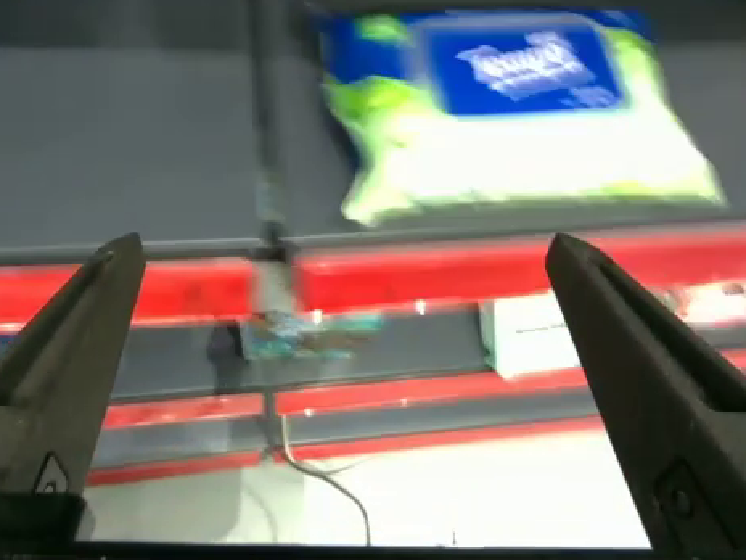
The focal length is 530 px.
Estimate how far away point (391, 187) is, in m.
0.255
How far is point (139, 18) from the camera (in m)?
0.323
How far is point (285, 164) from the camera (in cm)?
29.0
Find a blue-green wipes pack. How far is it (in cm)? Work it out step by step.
Pixel: (521, 111)
Edge pixels: (341, 122), (666, 101)
Size in pixels = sqrt((666 - 341)^2 + (122 - 101)^2) = 326 px
Real size ≈ 17.4 cm
Depth = focal length * real size / size in pixels = 530 * 17.4 / 326 = 28.3 cm
